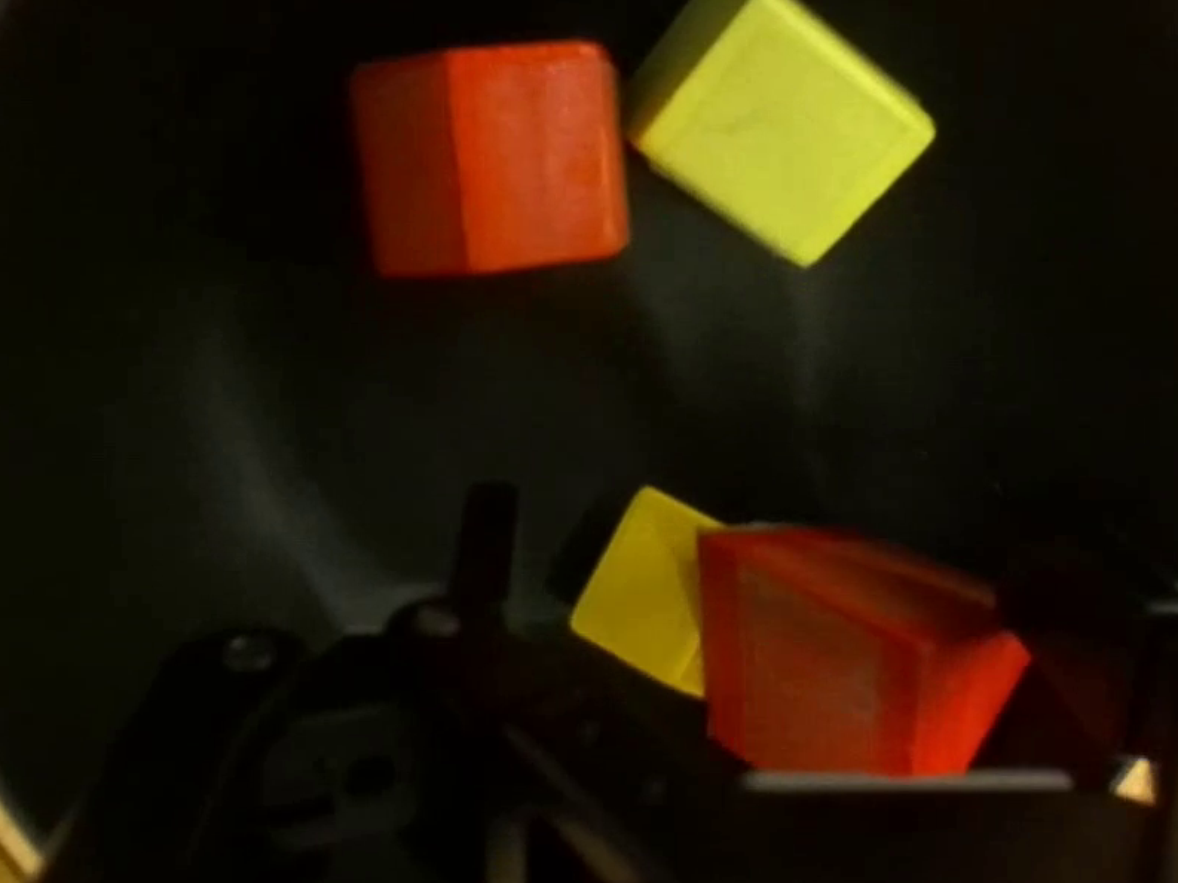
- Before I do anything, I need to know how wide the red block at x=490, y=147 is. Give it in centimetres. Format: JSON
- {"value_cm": 3.6}
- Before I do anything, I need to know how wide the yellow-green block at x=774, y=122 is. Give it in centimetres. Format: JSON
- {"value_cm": 2.7}
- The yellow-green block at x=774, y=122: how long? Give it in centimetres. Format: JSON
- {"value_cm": 3.9}
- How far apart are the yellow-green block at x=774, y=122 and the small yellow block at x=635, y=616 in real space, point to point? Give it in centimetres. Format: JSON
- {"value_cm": 8.5}
